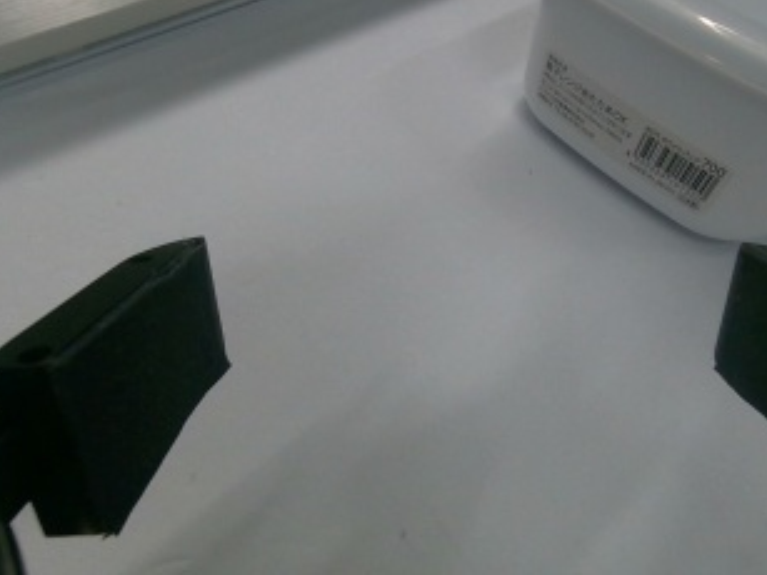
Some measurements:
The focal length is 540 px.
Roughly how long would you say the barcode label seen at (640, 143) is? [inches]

approx. 2.6 inches

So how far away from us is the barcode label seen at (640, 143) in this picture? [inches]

approx. 6.7 inches

